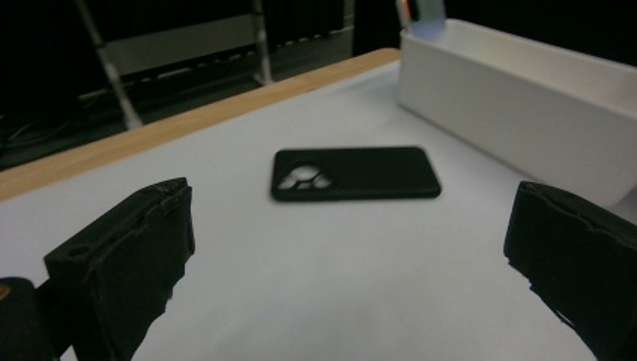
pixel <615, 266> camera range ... 6 cm.
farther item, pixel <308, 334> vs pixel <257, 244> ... Pixel <257, 244>.
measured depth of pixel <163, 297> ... 8 cm.
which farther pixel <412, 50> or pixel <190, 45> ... Pixel <190, 45>.
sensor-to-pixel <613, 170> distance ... 26 cm.
